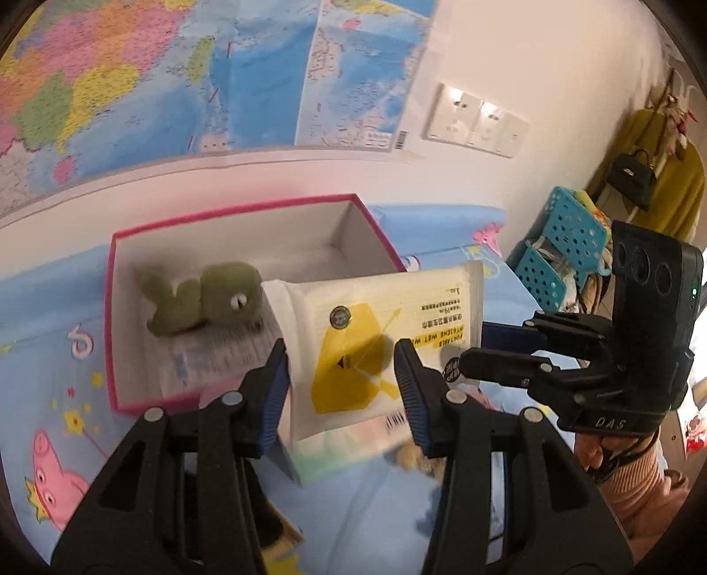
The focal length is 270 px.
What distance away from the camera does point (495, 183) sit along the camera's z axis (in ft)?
1.550

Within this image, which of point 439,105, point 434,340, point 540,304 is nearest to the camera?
point 434,340

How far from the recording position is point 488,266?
468 mm

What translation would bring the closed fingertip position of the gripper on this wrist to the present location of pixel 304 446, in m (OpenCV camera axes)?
(-0.029, 0.093, 0.048)

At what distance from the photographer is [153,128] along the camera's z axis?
0.617 ft

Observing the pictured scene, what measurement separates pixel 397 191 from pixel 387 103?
0.482 ft

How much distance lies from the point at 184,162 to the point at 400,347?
274 millimetres

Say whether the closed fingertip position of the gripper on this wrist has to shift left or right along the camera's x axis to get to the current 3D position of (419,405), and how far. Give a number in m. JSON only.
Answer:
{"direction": "right", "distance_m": 0.025}

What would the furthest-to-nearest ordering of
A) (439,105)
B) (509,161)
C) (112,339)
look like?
(509,161), (439,105), (112,339)

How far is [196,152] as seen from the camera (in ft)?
0.765

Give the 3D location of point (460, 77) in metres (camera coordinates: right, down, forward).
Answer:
(0.158, -0.271, 0.266)

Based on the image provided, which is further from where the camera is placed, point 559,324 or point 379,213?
point 379,213

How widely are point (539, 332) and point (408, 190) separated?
0.316 meters

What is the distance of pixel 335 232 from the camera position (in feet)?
1.177

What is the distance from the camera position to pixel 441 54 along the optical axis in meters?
0.233

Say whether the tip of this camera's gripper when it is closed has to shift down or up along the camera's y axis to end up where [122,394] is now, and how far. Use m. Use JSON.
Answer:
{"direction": "down", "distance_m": 0.054}

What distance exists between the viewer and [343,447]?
18.4cm

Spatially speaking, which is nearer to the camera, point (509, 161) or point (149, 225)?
point (149, 225)

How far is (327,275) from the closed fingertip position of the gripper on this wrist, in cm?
22.9

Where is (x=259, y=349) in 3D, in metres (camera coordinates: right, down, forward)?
(-0.086, 0.072, 0.262)

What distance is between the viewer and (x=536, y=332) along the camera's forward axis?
0.462ft

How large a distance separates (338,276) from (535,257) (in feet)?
2.382

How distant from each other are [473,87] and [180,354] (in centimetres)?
49.6

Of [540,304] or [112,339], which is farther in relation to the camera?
[540,304]

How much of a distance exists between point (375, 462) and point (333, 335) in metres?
0.195

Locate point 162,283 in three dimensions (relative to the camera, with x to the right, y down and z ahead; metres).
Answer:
(-0.167, 0.004, 0.213)

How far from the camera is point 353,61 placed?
0.720 ft
